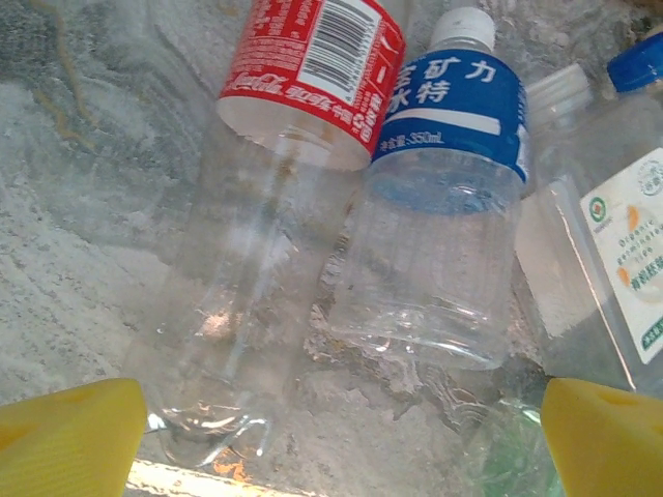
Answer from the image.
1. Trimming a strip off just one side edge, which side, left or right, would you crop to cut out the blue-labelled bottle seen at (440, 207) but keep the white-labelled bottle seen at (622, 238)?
Left.
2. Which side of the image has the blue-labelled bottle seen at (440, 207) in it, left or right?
Right.
